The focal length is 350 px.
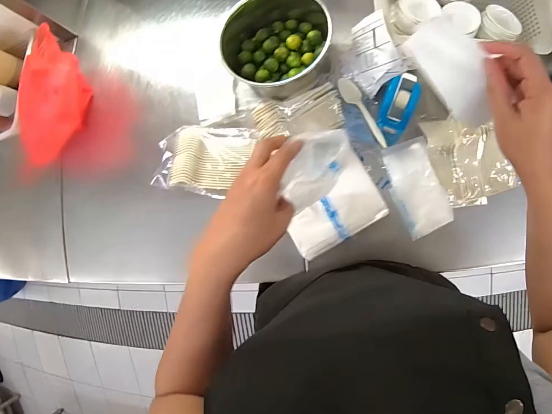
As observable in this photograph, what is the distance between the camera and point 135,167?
24.96 inches

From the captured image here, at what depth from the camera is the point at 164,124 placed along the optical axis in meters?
0.623

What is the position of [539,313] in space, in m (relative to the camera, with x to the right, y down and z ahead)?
(0.310, 0.130, 0.316)

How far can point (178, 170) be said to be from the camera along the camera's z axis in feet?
1.999

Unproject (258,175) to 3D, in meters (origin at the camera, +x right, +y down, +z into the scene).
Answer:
(-0.017, -0.031, 0.352)

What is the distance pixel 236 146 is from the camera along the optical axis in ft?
1.904

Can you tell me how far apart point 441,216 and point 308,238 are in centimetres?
21.8

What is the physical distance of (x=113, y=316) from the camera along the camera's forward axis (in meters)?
1.645

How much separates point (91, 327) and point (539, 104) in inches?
81.16

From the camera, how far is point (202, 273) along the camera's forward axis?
35.1cm

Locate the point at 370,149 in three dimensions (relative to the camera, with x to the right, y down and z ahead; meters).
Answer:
(0.153, -0.096, 0.551)

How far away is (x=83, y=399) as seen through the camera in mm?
1718

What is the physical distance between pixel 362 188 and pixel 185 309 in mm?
336

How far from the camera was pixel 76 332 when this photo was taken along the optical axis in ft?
5.587

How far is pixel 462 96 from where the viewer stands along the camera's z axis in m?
0.304
